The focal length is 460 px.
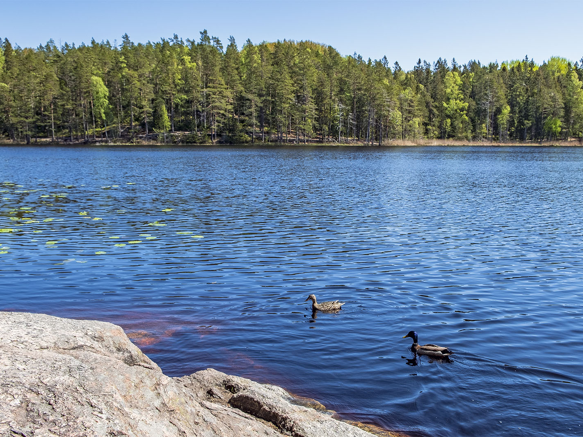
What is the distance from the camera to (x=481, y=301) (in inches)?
574

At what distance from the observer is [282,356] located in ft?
35.4

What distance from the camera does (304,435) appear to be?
609 cm

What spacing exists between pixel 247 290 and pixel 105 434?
1077 cm

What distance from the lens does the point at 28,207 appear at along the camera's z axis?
3074 cm

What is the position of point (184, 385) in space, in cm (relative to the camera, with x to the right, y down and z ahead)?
(-177, 277, 767)

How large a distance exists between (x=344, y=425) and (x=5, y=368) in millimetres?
4484

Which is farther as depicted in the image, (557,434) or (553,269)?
(553,269)

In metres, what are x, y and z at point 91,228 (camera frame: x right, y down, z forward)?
(-10.74, 0.52, 24.82)

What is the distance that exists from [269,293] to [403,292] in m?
4.41

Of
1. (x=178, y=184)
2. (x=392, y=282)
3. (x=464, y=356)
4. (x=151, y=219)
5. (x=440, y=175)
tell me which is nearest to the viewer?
(x=464, y=356)

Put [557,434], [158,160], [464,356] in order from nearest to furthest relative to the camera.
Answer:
1. [557,434]
2. [464,356]
3. [158,160]

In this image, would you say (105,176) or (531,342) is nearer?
(531,342)

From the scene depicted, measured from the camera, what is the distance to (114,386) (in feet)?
17.7

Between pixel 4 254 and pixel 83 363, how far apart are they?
16.5 m

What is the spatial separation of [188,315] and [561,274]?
13.9m

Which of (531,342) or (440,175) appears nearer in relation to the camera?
(531,342)

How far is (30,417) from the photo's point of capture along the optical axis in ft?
15.3

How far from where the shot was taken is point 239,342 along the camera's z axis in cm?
1147

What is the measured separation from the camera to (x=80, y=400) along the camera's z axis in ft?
16.5

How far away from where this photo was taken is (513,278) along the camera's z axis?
16965 millimetres

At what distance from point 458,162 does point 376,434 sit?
3050 inches

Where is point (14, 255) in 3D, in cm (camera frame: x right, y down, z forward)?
(-1166, 156, 1946)
